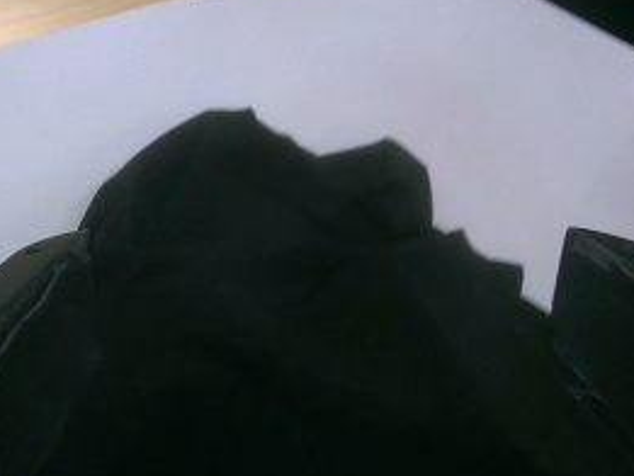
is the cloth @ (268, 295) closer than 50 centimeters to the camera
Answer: yes
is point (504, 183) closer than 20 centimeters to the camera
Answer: no
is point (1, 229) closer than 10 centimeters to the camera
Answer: no
